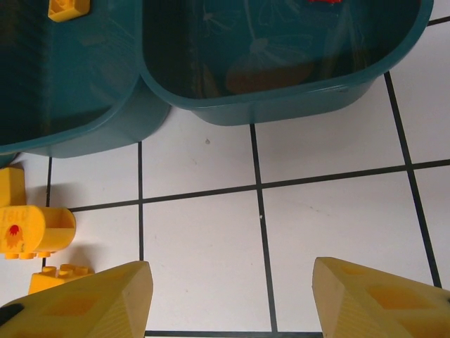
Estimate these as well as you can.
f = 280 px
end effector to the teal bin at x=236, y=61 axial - 174 millimetres
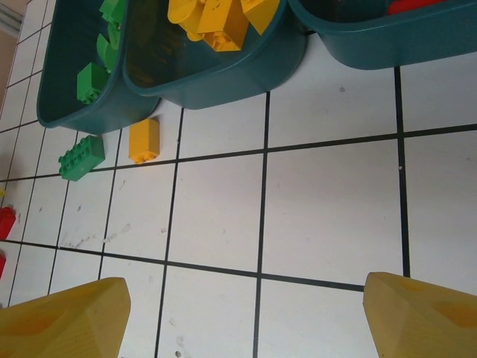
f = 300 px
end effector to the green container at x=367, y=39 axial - 112 millimetres
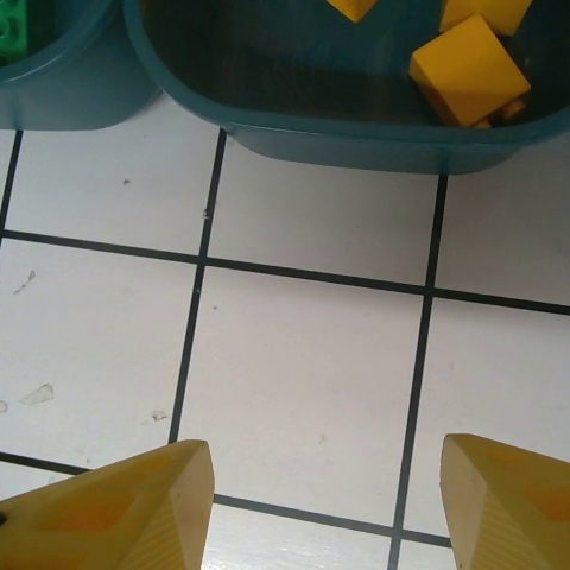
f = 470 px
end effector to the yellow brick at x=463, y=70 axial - 137 millimetres
